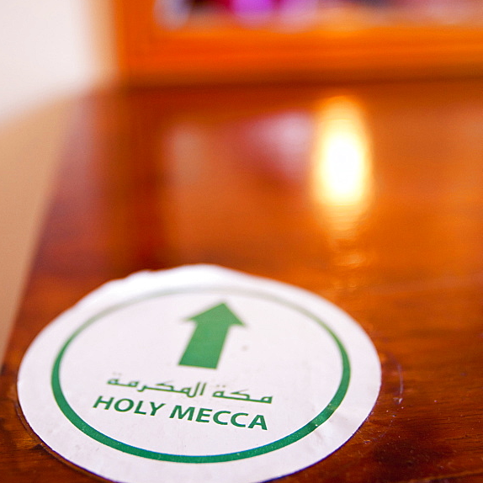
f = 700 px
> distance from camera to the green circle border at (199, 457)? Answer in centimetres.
17.3 centimeters
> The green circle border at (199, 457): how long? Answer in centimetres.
7.7 centimeters
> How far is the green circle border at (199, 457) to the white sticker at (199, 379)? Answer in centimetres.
3.0 centimeters
